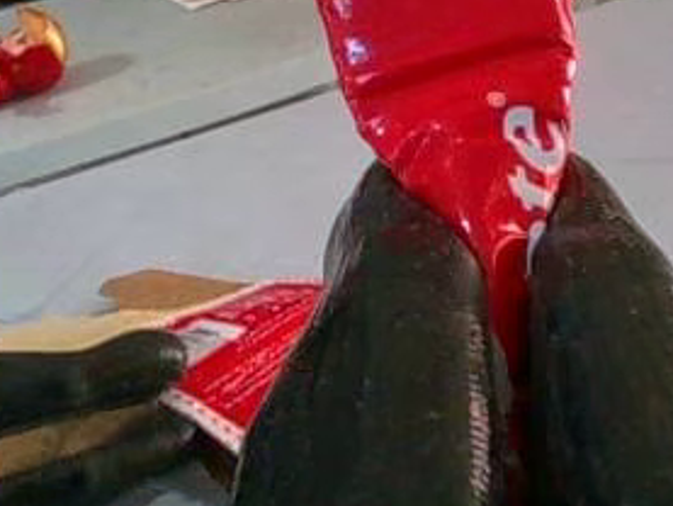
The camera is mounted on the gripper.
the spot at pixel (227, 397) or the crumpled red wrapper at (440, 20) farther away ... The spot at pixel (227, 397).
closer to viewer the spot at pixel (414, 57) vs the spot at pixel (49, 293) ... The spot at pixel (414, 57).
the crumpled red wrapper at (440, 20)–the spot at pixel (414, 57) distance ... 0.4 centimetres.
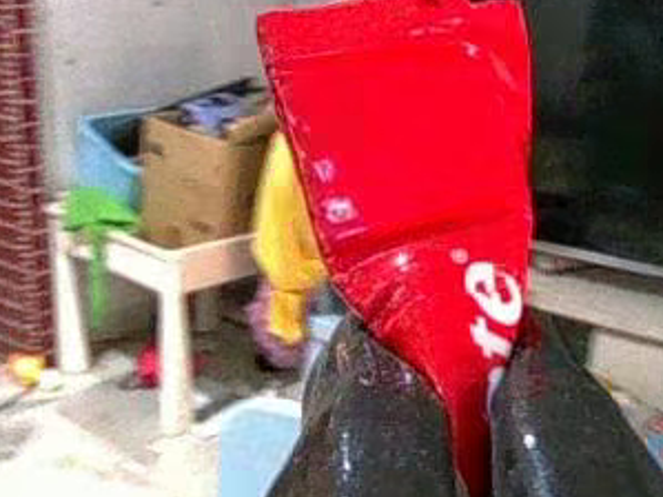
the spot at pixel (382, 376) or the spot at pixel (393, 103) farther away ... The spot at pixel (393, 103).
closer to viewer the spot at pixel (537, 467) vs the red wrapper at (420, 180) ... The spot at pixel (537, 467).
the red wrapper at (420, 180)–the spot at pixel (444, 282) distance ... 1.2 centimetres.
